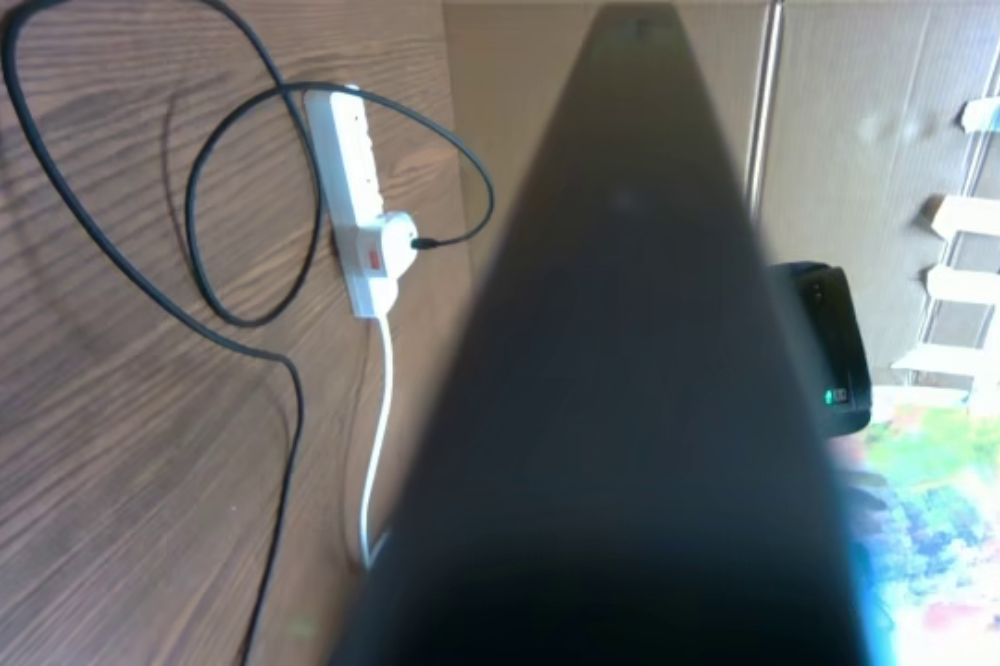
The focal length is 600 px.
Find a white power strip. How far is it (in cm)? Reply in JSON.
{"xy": [373, 232], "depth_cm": 51.0}
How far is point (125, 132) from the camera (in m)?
0.305
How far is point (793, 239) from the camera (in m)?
0.918
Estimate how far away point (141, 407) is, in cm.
32.1
